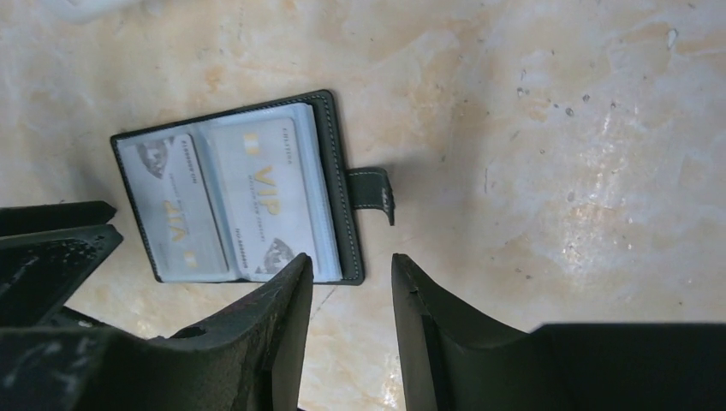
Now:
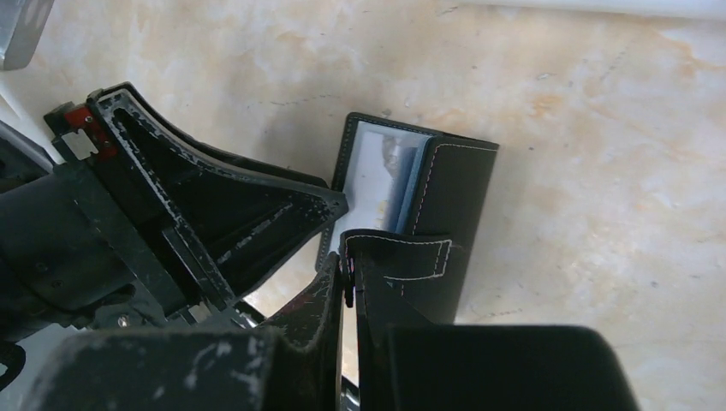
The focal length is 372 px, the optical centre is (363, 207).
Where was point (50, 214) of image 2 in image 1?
moved
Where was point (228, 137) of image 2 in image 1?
[42, 195]
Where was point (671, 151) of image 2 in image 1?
[312, 78]
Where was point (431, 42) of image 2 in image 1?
[122, 58]
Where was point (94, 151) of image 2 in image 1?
moved
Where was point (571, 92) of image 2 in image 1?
[225, 59]
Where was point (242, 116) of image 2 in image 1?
[43, 175]
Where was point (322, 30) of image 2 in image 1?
[53, 80]
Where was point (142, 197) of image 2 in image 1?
moved
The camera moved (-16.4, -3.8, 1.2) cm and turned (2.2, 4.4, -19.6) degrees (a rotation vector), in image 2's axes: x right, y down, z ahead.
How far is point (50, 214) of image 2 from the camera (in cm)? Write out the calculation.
In image 1: it moved, so can't triangulate
Depth ≈ 14.4 cm
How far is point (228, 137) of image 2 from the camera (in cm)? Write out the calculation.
In image 1: (42, 195)
Lens distortion: small
With the camera's turn undone = (42, 195) rotated by (-2.2, -4.4, 19.6) degrees = (14, 90)
Shift in x = 14 − 228 = -214 px
Pixels from centre = 14 − 363 = -349 px
Depth = (focal length × move right − pixels from centre × move ahead) ÷ shift = (372 × (-16.4) − (-349) × 1.2) ÷ (-214) = (-6100.8 − (-418.8)) ÷ (-214) = -5682 ÷ (-214) = 26.6 cm
